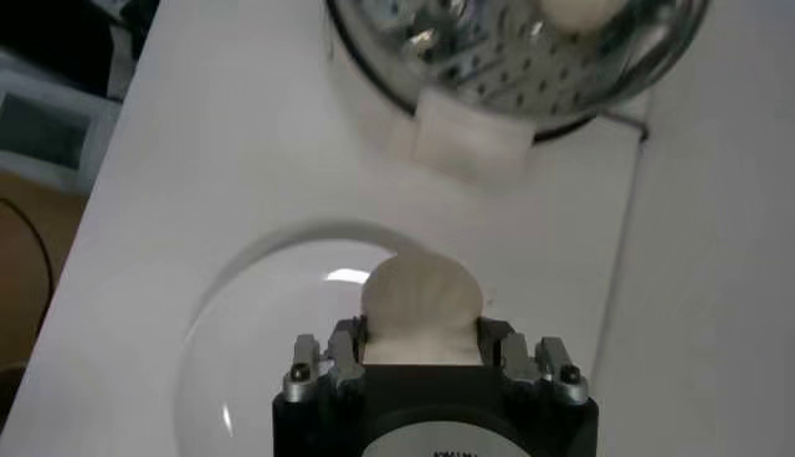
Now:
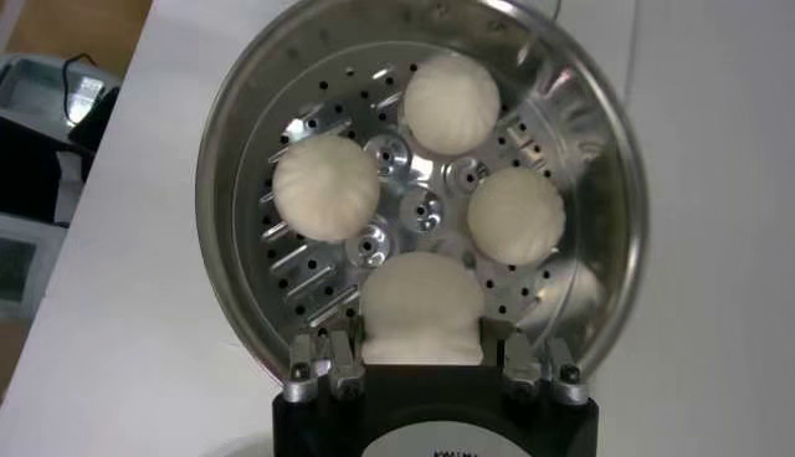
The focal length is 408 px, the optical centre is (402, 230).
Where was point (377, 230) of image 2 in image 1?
out of view
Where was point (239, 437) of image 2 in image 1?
[308, 206]
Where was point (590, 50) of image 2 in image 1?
out of view
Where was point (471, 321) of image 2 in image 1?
moved
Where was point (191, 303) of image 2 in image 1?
[264, 78]
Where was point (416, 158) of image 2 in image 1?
out of view
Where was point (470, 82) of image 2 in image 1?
out of view
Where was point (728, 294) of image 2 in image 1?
out of view
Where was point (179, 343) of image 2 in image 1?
[253, 114]
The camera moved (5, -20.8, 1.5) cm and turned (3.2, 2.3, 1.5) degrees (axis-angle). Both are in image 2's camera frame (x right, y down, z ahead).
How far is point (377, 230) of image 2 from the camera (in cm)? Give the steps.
In image 1: out of view, so can't triangulate
Depth: about 31.6 cm
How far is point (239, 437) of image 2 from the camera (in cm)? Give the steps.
In image 1: (308, 206)
Lens distortion: small
Corrected for the turn = (308, 206) rotated by (-3.2, -2.3, -1.5) degrees = (290, 231)
Parallax in y = 231 - 437 = -206 px
Pixels from centre = 231 - 230 = 1 px
Depth = (focal length * move down - pixels from centre * move ahead) / parallax = (408 * (-20.8) - 1 * 1.5) / (-206) = (-8486.4 - 1.5) / (-206) = -8487.9 / (-206) = 41.2 cm
